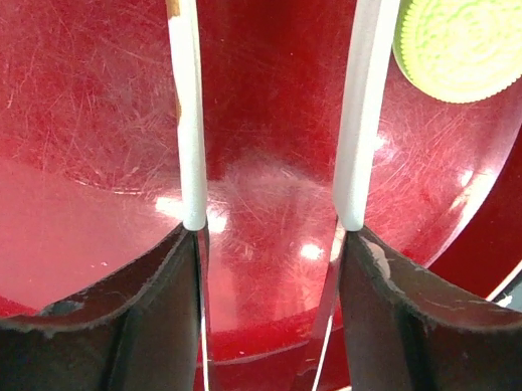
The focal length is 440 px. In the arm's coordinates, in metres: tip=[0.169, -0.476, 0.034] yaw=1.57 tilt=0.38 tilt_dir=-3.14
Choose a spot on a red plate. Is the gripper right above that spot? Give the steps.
Red plate: at (11, 162)
Where the gripper would land: (271, 193)
Error right in the picture ~ -0.094 m
Error up in the picture ~ 0.015 m
Picture right, in the arm's axes = (cos(yaw), sin(yaw)) = (cos(1.57), sin(1.57)) = (0.001, 1.000)
Picture up, in the arm's axes = (-sin(yaw), cos(yaw)) = (-1.000, 0.001)
Move = error right * picture right + error up * picture up = -0.094 * (0.001, 1.000) + 0.015 * (-1.000, 0.001) = (-0.015, -0.094) m
Target = tip + move = (0.169, -0.476) + (-0.015, -0.094) = (0.154, -0.570) m
Length of the move = sqrt((-0.015)**2 + (-0.094)**2) = 0.095 m
Lined up (within 0.02 m)? 0.095 >= 0.02, so no
